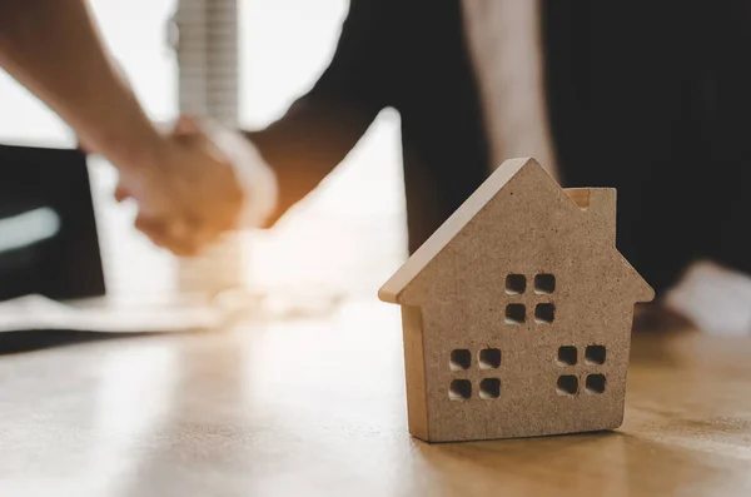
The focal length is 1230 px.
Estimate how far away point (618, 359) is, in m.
0.44
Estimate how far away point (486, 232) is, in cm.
42.1
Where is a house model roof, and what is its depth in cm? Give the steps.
Position in the image: (466, 218)
Edge pixels: (378, 293), (596, 190)
Size in the image = √((596 - 378)² + (293 - 190)²) = 241 px
Real size ≈ 8.4 cm
Distance = focal length · real size / size in the image = 1230 · 8.4 / 241 = 42.9 cm
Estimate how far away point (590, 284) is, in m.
0.43
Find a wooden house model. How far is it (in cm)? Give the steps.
Position in the image: (518, 312)
Edge pixels: (476, 437), (558, 187)
Size in the image = √((558 - 476)² + (437 - 187)²) = 263 px
Real size ≈ 9.2 cm
Distance = focal length · real size / size in the image = 1230 · 9.2 / 263 = 43.0 cm
